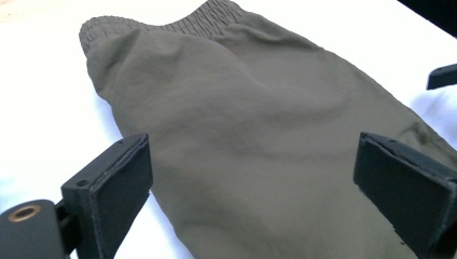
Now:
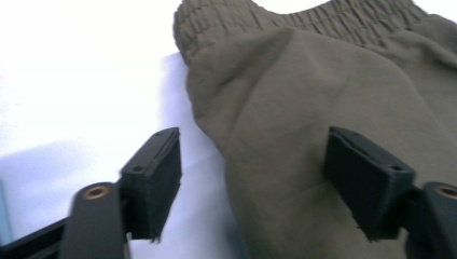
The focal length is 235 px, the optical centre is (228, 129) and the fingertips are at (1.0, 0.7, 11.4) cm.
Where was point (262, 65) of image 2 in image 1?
[127, 51]
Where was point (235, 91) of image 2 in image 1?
[116, 69]
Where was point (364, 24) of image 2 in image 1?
[212, 23]
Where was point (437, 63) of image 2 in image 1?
[257, 40]
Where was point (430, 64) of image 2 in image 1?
[254, 41]
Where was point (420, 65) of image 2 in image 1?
[249, 43]
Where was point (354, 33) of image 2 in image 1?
[206, 30]
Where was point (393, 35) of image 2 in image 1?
[226, 27]
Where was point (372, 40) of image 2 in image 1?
[216, 32]
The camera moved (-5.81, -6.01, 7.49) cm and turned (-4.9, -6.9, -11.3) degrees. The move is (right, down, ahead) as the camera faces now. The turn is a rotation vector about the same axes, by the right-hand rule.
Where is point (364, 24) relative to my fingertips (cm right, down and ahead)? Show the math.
Match in image 1: (212, 23)
Lens distortion: small
With the camera's turn undone = (212, 23) rotated by (4.9, 6.9, 11.3) degrees = (264, -1)
Parallax in x = 264 - 364 = -100 px
Pixels from centre = 264 - 228 = 36 px
Depth = (focal length × move right - pixels from centre × move ahead) / parallax = (235 × (-5.81) - 36 × 7.49) / (-100) = (-1365.35 - 269.64) / (-100) = -1634.99 / (-100) = 16.3 cm
Right of the camera = (x - centre x) × depth / focal length = (364 - 228) × 16.3 / 235 = 9.4 cm
Down from the camera = (y - centre y) × depth / focal length = (24 - 129) × 16.3 / 235 = -7.3 cm
From the fingertips = (right, down, depth) - fingertips = (9.4, -7.3, 16.3) - (1.0, 0.7, 11.4) = (8.4, -8.0, 4.9) cm
Between the fingers? no
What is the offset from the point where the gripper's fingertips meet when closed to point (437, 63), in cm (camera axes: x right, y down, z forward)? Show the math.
Match in image 1: (257, 40)
Lens distortion: small
With the camera's turn undone = (257, 40) rotated by (4.9, 6.9, 11.3) degrees = (308, 24)
Parallax in x = 308 - 437 = -129 px
Pixels from centre = 308 - 228 = 80 px
Depth = (focal length × move right - pixels from centre × move ahead) / parallax = (235 × (-5.81) - 80 × 7.49) / (-129) = (-1365.35 - 599.2) / (-129) = -1964.55 / (-129) = 15.2 cm
Right of the camera = (x - centre x) × depth / focal length = (437 - 228) × 15.2 / 235 = 13.5 cm
Down from the camera = (y - centre y) × depth / focal length = (63 - 129) × 15.2 / 235 = -4.3 cm
From the fingertips = (right, down, depth) - fingertips = (13.5, -4.3, 15.2) - (1.0, 0.7, 11.4) = (12.5, -5.0, 3.8) cm
Between the fingers? no
